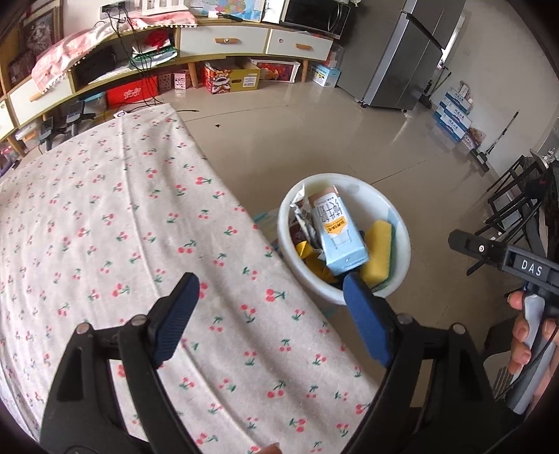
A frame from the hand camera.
Q: I'm trying to figure out if the point at <241, 246> or the red box at pixel <130, 93> is closer to the camera. Which?
A: point at <241, 246>
Q: Guess how far the white cloth at pixel <217, 342> is from the lens. In centimetres, please. Digits only.
A: 14.9
Q: How far away from the viewer does the point at <371, 101> sit? In centimetres, please. Digits only.
A: 118.9
Q: how far is the white cloth at pixel <217, 342> from the long low cabinet at pixel <223, 40> in real life
In centimetres, please. Digits only.
A: 117.4
Q: Determine whether the point at <201, 290> is positioned at a distance of less than 7.1 cm from the camera. Yes or no?
A: no
Q: What is the distance between the camera and the long low cabinet at pixel <223, 40>? In centimetres, please. Digits only.
A: 76.5
